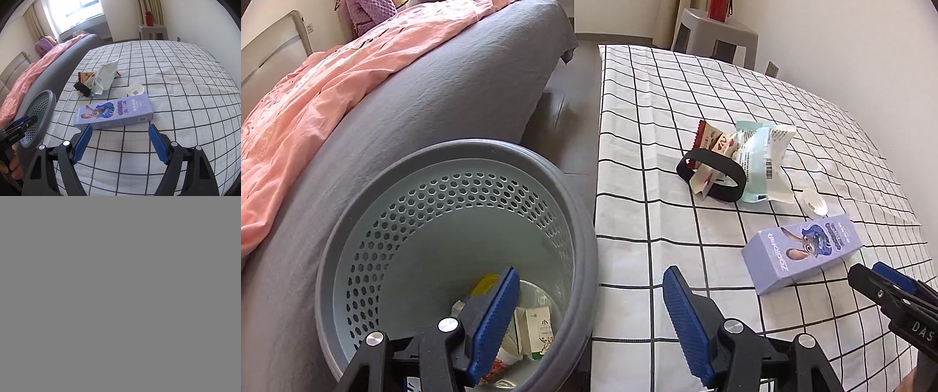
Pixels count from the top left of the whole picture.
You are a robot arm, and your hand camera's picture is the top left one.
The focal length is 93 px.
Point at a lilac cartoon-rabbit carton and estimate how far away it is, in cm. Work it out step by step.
Location: (114, 112)
Opposite edges: (109, 100), (115, 127)
Size in pixels = sqrt((115 - 109)^2 + (127 - 100)^2) = 28 px
Physical size: about 5.1 cm
Depth = focal length * physical size / size in pixels = 93 * 5.1 / 28 = 16.9 cm
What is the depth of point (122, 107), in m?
0.160
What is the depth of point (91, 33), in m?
1.809
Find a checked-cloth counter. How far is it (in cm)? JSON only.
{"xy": [180, 90], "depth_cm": 18.7}
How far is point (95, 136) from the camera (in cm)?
16.9
